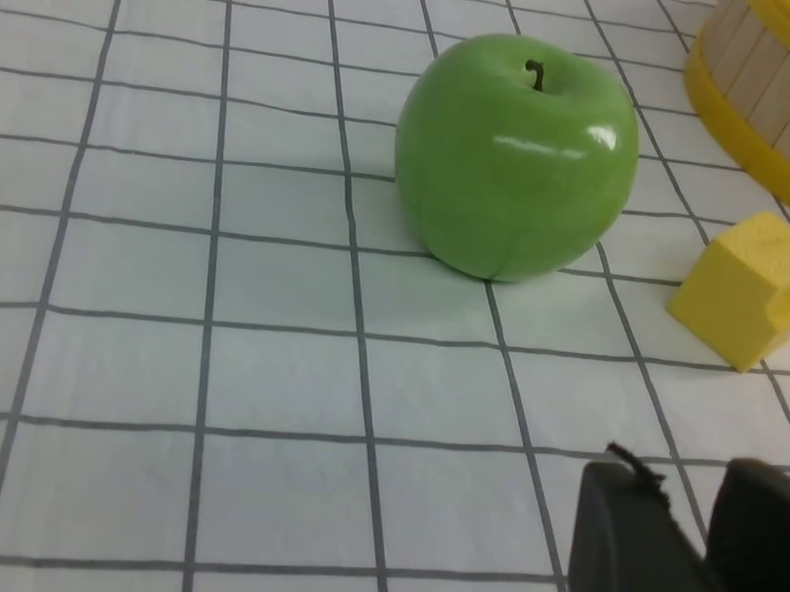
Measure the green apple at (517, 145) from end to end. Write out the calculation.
Real size ≈ 7.7 cm
Endpoints: (474, 275), (551, 46)
Size in the image = √((551 - 474)² + (275 - 46)²) = 242 px
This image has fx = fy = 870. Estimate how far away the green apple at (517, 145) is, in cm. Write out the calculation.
Depth = focal length × real size / size in the image = 870 × 7.7 / 242 = 27.7 cm
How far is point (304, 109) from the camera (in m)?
0.345
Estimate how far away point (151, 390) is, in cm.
23.7
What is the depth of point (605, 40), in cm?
44.7
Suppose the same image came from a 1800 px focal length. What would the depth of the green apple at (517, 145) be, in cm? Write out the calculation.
Depth = focal length × real size / size in the image = 1800 × 7.7 / 242 = 57.3 cm
